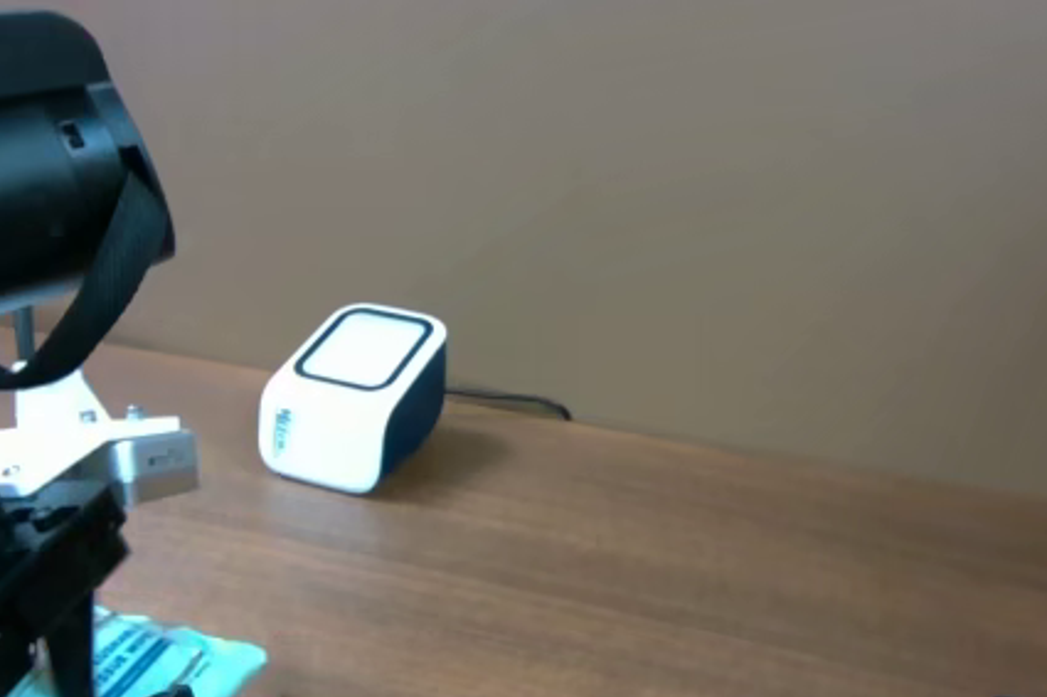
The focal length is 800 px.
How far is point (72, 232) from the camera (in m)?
0.185
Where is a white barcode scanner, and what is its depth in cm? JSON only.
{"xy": [353, 397], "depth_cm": 49.4}
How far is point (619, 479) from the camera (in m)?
0.564
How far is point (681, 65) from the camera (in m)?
0.529
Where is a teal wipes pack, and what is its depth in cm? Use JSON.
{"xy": [156, 656], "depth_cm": 30.1}
